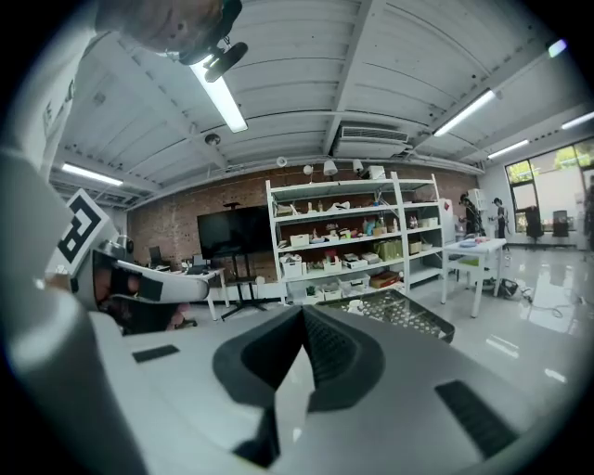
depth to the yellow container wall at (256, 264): No yellow container wall visible
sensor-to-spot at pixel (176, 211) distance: 2.47 m
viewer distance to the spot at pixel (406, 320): 0.57 m
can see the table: Y
